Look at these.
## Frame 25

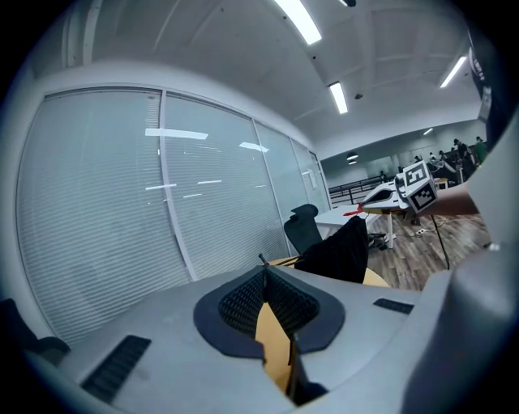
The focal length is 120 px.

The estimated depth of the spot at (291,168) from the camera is 1.99 m.
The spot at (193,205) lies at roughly 0.77 m from the camera.
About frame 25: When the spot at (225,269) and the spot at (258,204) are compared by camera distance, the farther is the spot at (258,204).
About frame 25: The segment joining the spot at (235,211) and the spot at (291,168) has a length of 1.40 m.
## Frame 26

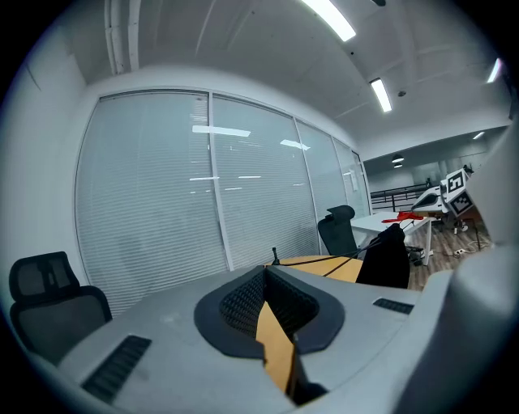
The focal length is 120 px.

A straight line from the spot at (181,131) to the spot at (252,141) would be 0.61 m long.
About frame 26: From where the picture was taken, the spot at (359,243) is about 2.13 m away.
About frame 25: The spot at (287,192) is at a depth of 1.73 m.
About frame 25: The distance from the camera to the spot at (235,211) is 1.01 m.
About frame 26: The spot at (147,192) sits 0.61 m from the camera.
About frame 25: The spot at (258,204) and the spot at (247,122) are 1.06 m apart.
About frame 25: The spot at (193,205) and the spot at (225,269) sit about 0.52 m from each other.
